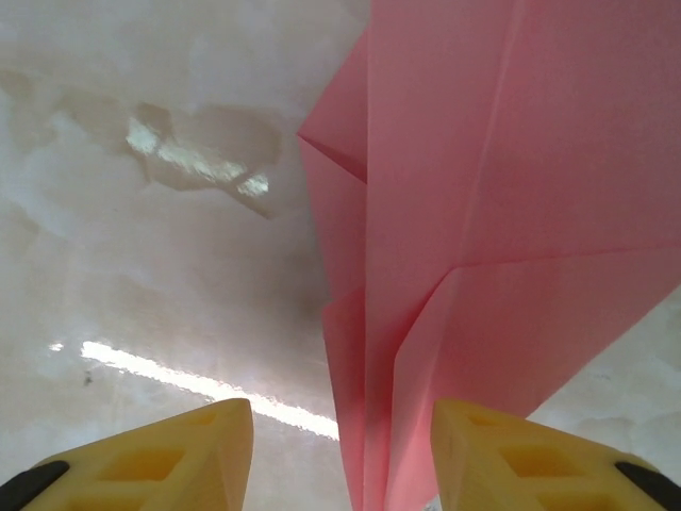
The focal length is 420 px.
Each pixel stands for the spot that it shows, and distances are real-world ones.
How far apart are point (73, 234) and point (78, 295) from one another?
0.058 feet

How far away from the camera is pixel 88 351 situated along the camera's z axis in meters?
0.123

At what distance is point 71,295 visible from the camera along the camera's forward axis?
0.391 ft

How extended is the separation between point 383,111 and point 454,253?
4.3 cm

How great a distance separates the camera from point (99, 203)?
11.5 centimetres

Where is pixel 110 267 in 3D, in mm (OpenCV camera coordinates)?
(-66, 2, 118)

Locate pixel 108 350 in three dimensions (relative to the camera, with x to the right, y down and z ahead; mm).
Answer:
(-69, 27, 123)

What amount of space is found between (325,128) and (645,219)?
95 mm

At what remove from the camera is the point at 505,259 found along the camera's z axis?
0.119m

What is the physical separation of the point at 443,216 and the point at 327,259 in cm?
3.5

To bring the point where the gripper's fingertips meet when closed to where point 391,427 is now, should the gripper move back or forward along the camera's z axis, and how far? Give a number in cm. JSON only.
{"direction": "forward", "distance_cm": 2.7}

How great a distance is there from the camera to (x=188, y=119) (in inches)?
4.44

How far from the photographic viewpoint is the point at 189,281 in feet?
0.396

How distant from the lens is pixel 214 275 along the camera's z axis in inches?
4.75

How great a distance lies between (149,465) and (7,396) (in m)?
0.085

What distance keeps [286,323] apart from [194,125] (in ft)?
0.201

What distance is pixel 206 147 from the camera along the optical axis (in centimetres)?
11.4

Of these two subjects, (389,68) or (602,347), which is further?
(602,347)

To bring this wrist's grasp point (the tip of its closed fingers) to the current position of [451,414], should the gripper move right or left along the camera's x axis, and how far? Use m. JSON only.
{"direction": "right", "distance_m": 0.021}

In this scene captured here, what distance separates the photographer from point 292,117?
0.114m

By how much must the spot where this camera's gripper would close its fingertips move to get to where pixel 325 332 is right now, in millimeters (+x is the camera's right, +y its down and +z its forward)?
(-5, -15, 25)

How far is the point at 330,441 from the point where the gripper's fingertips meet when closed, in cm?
4.5

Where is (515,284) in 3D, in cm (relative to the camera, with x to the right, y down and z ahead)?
(5.0, 0.7, 12.0)
